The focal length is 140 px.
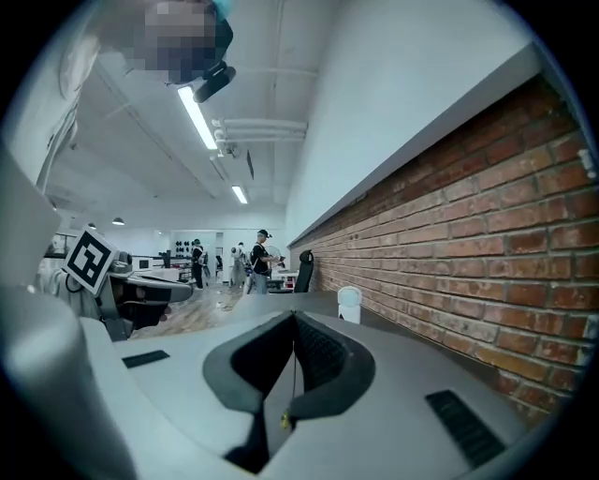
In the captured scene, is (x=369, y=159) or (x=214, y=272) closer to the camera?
(x=369, y=159)

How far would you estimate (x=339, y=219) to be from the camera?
3.862 feet

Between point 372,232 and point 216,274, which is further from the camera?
point 216,274

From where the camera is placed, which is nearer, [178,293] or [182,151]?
[178,293]

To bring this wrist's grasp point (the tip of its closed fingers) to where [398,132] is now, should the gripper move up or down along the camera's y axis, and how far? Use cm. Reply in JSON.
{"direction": "up", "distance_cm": 42.3}

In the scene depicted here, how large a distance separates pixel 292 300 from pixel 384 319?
0.628 metres

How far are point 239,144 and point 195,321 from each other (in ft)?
10.441

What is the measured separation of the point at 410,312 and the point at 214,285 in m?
5.444

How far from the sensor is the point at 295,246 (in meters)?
3.804

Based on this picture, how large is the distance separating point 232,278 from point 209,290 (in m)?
0.854

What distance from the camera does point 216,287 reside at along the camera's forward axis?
4.264 m

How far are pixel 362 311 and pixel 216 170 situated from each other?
127.89 inches

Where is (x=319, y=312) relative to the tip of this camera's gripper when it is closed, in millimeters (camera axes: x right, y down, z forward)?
(129, 346, 637)

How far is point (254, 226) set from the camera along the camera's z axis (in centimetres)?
499.7

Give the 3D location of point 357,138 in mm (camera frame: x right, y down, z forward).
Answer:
(300, -526, 596)

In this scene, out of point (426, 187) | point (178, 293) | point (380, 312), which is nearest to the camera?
point (178, 293)

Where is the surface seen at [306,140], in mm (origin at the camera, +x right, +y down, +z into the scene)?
(117, -1402, 1709)

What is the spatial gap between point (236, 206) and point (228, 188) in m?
0.793

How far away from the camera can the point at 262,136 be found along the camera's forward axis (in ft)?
6.086

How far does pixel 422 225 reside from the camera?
1.410ft

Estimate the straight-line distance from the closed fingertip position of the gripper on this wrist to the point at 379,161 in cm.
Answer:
61.2

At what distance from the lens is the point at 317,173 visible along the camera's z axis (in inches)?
50.86

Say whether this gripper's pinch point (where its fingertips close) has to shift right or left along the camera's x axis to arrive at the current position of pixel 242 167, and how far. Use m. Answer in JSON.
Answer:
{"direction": "left", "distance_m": 1.093}

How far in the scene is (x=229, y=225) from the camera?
15.792 feet

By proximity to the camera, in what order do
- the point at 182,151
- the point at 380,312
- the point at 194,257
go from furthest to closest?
the point at 194,257 → the point at 182,151 → the point at 380,312

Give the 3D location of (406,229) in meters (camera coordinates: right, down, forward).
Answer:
(0.456, -0.052, 0.508)

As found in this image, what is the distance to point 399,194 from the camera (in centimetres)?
53.7
